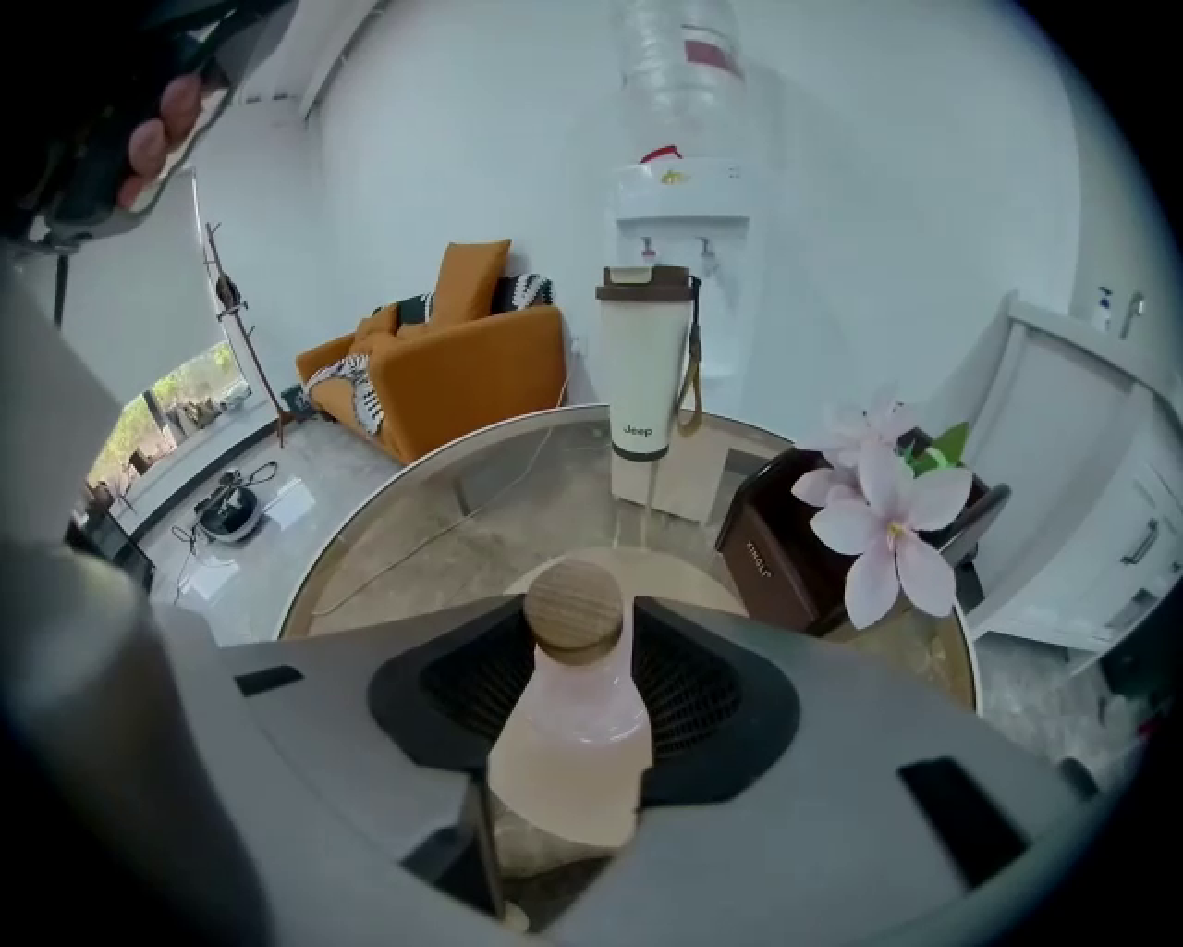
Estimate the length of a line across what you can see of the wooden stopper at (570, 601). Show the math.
Real size ≈ 3.4 cm
Endpoints: (549, 566), (602, 654)
Apparent size = sqrt((602 - 549)^2 + (654 - 566)^2) = 103 px
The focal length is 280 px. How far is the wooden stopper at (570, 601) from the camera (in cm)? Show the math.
Depth = focal length * real size / apparent size = 280 * 3.4 / 103 = 9.2 cm
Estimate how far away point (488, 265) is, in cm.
83.3
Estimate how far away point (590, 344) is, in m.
0.957
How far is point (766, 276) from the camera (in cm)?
56.8
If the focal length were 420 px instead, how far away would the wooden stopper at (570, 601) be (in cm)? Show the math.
Depth = focal length * real size / apparent size = 420 * 3.4 / 103 = 13.9 cm
